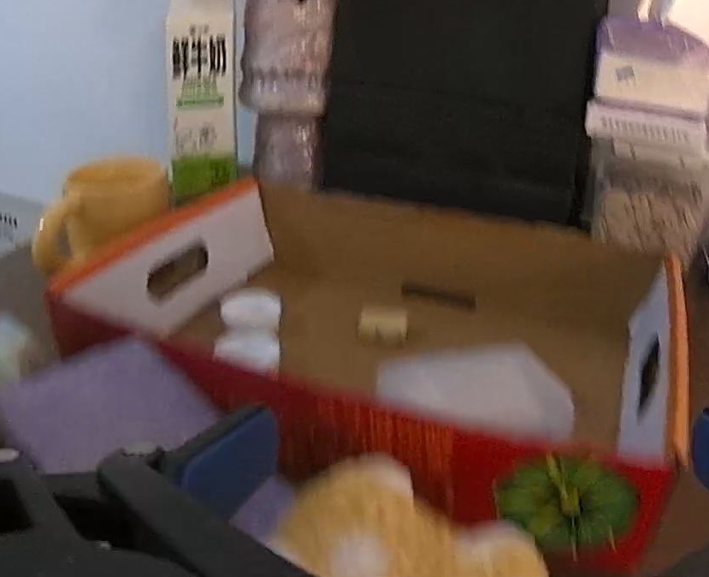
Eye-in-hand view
distance from camera to pixel (631,144) ... 48 cm
pixel (366,306) depth (from camera) ... 48 cm
sensor-to-pixel (315,14) distance ... 61 cm
pixel (664,153) depth ... 47 cm
viewer distance to pixel (641,490) ... 22 cm
